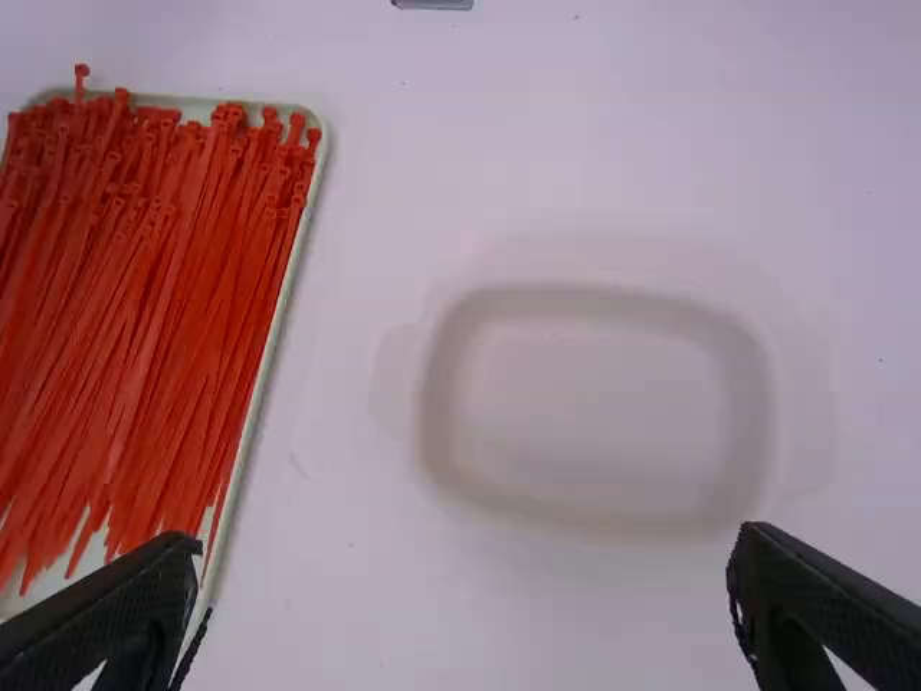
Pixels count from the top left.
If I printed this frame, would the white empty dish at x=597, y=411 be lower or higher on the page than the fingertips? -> Higher.
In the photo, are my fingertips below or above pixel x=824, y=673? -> Above.
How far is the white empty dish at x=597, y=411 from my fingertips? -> Approximately 24.9 cm.
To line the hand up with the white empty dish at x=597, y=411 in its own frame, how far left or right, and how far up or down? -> Right 7.8 cm, then down 10.3 cm.
